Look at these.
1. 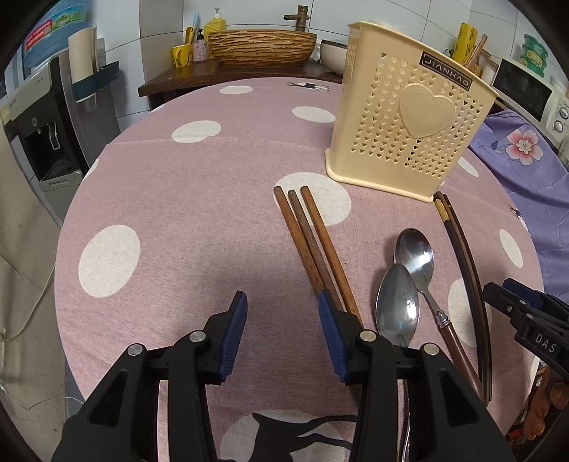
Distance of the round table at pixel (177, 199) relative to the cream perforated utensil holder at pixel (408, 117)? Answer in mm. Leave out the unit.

213

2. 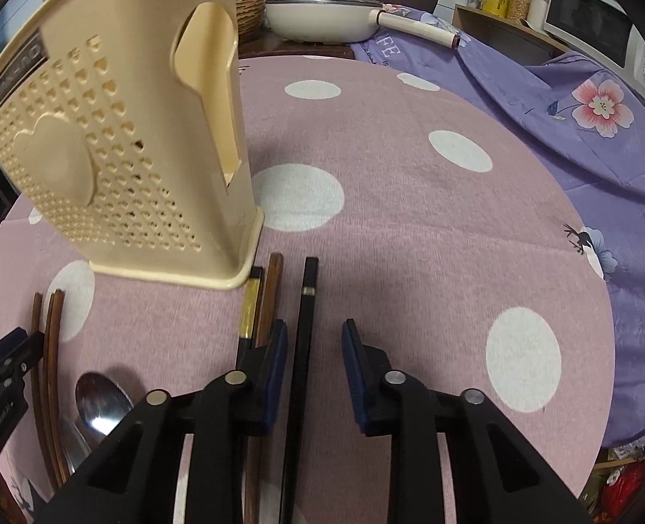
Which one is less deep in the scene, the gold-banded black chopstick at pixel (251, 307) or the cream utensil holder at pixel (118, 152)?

cream utensil holder

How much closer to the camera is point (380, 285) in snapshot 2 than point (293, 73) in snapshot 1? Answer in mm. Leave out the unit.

370

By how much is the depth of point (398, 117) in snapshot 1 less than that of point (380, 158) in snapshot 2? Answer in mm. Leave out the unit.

65

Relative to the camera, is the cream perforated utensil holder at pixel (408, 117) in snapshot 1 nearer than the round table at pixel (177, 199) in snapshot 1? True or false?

true

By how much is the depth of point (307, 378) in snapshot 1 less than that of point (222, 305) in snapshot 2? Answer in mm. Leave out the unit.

29

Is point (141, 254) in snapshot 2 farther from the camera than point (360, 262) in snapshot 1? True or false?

false

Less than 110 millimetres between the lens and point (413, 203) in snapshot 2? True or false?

false

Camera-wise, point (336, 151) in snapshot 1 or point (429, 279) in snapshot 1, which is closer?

point (429, 279) in snapshot 1

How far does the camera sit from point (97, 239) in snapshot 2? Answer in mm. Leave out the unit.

110

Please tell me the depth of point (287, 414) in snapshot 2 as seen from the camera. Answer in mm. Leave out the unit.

108

